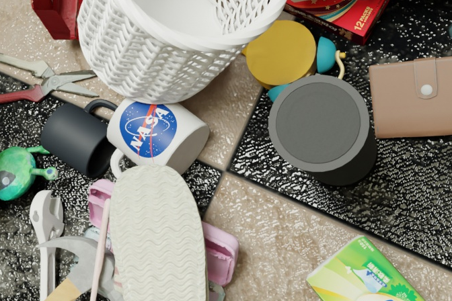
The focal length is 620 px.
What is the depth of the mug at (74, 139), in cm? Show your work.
Edges: (94, 100), (94, 178)
Real span ≈ 10.3 cm
Apparent span = 178 − 100 = 78 px
Distance = focal length × real span / apparent span = 620 × 10.3 / 78 = 81.9 cm
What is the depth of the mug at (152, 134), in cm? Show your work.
Edges: (106, 134), (209, 134)
Real span ≈ 12.7 cm
Apparent span = 209 − 106 = 103 px
Distance = focal length × real span / apparent span = 620 × 12.7 / 103 = 76.4 cm
